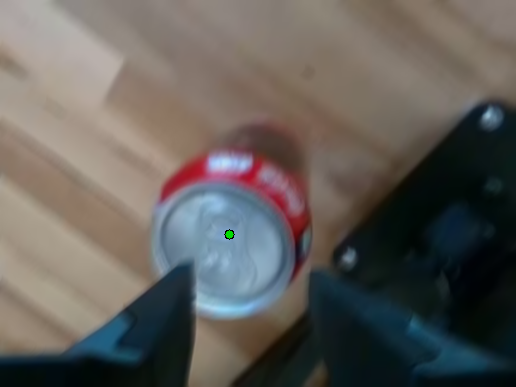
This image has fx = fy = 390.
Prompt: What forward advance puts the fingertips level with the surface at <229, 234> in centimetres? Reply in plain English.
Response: In the pointing direction, the distance still to close between the jaws and the surface at <229, 234> is 3.2 cm.

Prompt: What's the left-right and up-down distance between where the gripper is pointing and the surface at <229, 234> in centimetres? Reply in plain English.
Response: The end effector points straight at the surface at <229, 234> after shifting 0.9 cm to the left and 0.0 cm up.

